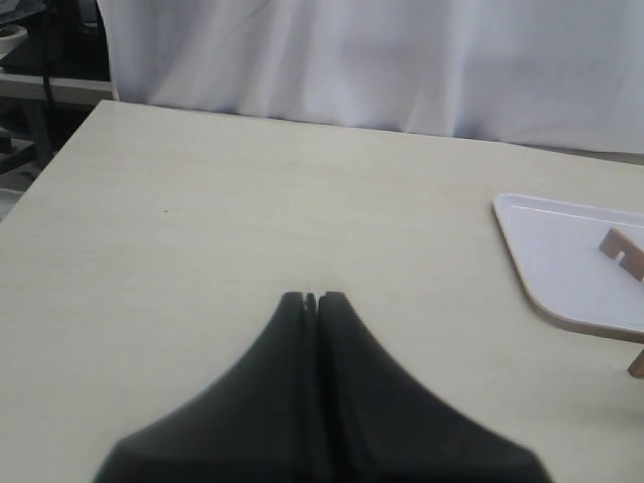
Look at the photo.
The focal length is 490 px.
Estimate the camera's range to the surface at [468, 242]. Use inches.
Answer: Around 18.8 in.
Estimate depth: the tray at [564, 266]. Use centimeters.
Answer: Around 44.4 cm.
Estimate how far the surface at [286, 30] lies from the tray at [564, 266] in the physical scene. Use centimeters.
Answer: Around 43.2 cm.
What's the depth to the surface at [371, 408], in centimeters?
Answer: Around 7.0 cm.
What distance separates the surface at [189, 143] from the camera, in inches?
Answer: Around 25.5 in.
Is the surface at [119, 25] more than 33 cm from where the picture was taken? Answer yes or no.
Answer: Yes.
